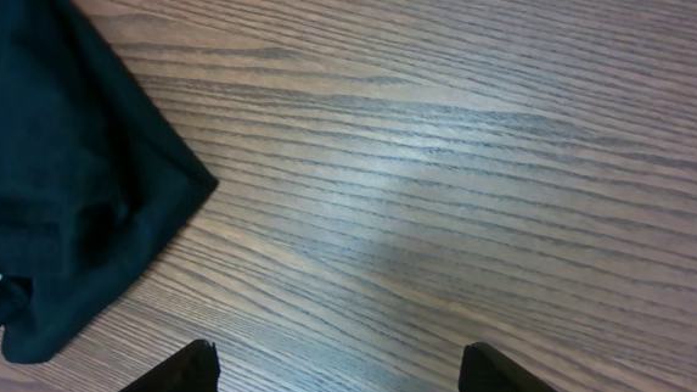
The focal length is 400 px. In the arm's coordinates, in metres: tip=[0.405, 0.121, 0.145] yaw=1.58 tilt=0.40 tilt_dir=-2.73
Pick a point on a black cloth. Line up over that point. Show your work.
Black cloth: at (83, 183)
Spot straight below the gripper: (378, 258)
Error right in the image ≈ -0.188 m
Error up in the image ≈ 0.045 m
Image right, in the arm's axes = (cos(yaw), sin(yaw)) = (cos(1.58), sin(1.58)) = (-0.009, 1.000)
Image up, in the arm's axes = (-sin(yaw), cos(yaw)) = (-1.000, -0.009)
Move = error right * image right + error up * image up = -0.188 * (-0.009, 1.000) + 0.045 * (-1.000, -0.009) = (-0.043, -0.188) m
Goal = tip + move = (0.405, 0.121) + (-0.043, -0.188) = (0.362, -0.067) m
Length of the move = sqrt((-0.043)^2 + (-0.188)^2) = 0.193 m
Lined up before the move (within 0.02 m)? 0.193 >= 0.02, so no
